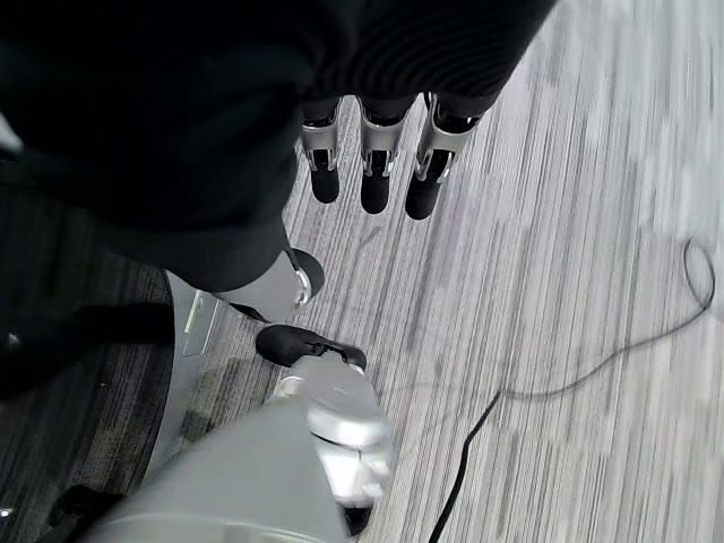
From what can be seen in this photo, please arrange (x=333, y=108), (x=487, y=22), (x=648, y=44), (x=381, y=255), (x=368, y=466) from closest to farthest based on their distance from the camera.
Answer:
(x=487, y=22) < (x=333, y=108) < (x=368, y=466) < (x=381, y=255) < (x=648, y=44)

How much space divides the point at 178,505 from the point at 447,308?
593 millimetres

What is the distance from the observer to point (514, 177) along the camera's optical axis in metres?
0.740

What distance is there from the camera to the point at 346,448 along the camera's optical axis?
286 millimetres

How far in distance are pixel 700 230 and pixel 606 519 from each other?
0.654 m

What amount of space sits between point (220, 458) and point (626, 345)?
0.841 m

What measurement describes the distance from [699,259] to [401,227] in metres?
0.685

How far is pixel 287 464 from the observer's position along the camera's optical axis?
0.666 ft

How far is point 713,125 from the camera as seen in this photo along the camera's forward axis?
2.770ft

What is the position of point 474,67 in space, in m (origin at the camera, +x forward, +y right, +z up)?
(0.073, 0.026, 0.045)

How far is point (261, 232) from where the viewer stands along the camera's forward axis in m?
0.073

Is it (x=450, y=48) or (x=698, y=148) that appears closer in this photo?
(x=450, y=48)

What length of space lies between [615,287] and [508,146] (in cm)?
36.8

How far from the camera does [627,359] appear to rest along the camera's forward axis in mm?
731

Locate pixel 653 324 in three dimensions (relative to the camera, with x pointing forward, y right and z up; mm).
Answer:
(750, 644, -74)

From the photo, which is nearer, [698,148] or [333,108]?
[333,108]

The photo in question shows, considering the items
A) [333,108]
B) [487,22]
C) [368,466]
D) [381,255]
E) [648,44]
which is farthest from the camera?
[648,44]

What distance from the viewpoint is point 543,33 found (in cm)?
79.5

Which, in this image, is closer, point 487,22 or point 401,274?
point 487,22

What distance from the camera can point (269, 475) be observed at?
190 millimetres

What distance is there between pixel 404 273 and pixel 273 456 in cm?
51.3

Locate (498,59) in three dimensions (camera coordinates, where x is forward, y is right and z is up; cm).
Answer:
(7.2, 3.1, 4.5)

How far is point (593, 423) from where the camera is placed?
70.4 centimetres
